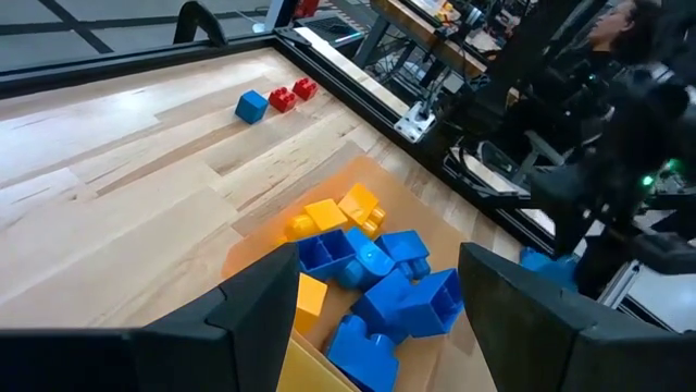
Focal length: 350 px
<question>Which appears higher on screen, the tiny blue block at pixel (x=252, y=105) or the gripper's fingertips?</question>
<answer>The tiny blue block at pixel (x=252, y=105).</answer>
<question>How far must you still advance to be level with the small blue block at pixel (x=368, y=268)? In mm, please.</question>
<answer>231 mm.</answer>
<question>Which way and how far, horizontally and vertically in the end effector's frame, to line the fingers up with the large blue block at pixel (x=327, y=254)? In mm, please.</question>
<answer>31 mm to the left, then 103 mm down.</answer>
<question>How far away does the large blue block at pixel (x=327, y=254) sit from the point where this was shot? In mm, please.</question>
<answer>325 mm.</answer>
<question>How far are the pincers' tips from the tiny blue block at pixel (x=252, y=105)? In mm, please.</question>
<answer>416 mm.</answer>
